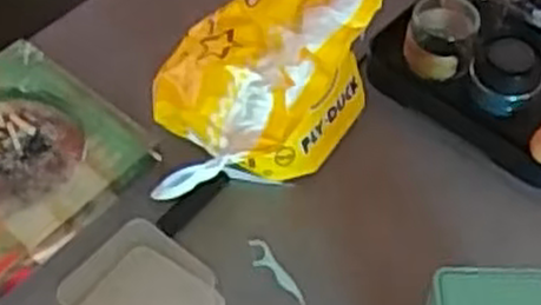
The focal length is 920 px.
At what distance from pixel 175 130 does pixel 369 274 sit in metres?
0.216

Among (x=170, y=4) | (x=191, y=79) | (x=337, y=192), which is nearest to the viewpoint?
(x=191, y=79)

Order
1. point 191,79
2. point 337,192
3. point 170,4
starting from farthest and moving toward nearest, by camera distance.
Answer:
point 170,4
point 337,192
point 191,79

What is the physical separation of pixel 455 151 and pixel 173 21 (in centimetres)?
37.0

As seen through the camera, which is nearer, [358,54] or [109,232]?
[109,232]

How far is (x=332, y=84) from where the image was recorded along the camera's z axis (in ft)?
2.739

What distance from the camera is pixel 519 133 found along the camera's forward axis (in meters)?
0.893

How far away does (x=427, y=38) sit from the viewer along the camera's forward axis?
3.052 feet

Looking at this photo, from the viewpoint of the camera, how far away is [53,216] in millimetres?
824

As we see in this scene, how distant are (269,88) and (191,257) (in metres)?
0.166

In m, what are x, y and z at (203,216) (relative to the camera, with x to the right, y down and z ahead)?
(-0.062, 0.058, 0.850)

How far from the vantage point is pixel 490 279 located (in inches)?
25.60

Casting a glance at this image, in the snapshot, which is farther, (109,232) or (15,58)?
(15,58)

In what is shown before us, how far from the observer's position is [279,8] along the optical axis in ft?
2.727

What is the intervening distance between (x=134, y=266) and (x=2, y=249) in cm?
11.5

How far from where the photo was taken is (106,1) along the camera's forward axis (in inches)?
42.02

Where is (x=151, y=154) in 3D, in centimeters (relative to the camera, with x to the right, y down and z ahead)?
(-11.5, 0.2, 89.0)

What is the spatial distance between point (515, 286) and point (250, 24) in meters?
0.331

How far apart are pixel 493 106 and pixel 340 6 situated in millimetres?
191

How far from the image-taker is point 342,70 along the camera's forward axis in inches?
33.04

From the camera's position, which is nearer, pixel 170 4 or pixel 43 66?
pixel 43 66

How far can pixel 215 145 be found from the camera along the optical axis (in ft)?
2.539

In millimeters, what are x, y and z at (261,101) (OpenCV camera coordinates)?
(-8, -43, 784)
